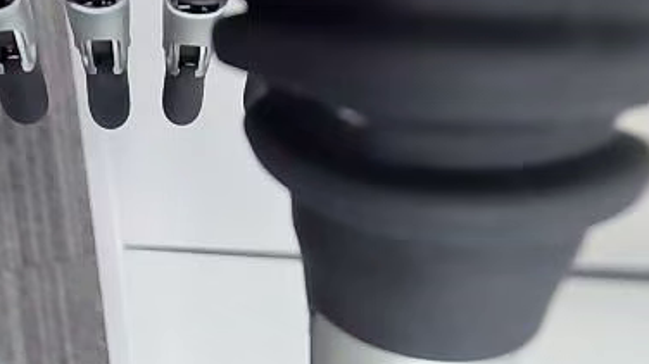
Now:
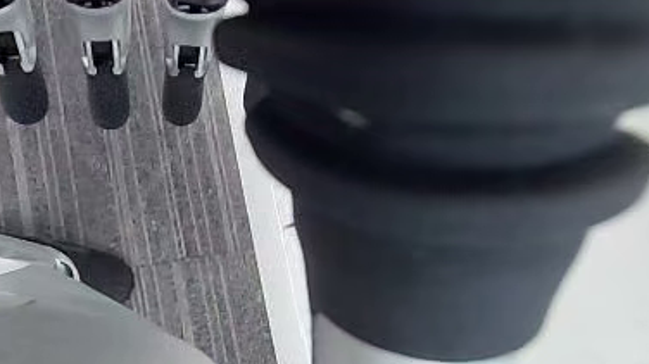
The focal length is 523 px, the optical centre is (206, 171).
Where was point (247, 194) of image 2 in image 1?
[93, 196]
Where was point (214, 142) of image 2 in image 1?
[61, 138]
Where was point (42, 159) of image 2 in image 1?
out of view
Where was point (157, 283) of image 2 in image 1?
out of view
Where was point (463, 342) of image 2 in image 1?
on the gripper
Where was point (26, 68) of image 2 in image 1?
on the gripper
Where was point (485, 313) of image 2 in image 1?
on the gripper
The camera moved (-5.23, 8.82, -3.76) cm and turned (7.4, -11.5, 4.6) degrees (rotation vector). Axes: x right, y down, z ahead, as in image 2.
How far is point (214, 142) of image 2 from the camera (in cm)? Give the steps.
Match in image 1: (61, 138)
Lens distortion: small
With the camera's turn undone = (61, 138) rotated by (-7.4, 11.5, -4.6) degrees = (170, 213)
Disparity in y = 213 - 142 = 71 px
Pixels from centre = 213 - 171 = 42 px
Depth = (focal length * move down - pixels from centre * move ahead) / disparity = (523 * 8.82 - 42 * (-3.76)) / 71 = (4612.86 - (-157.92)) / 71 = 4770.78 / 71 = 67.2 cm
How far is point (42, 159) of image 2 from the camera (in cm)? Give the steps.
Match in image 1: out of view, so can't triangulate
Depth by eye ≈ 60.8 cm
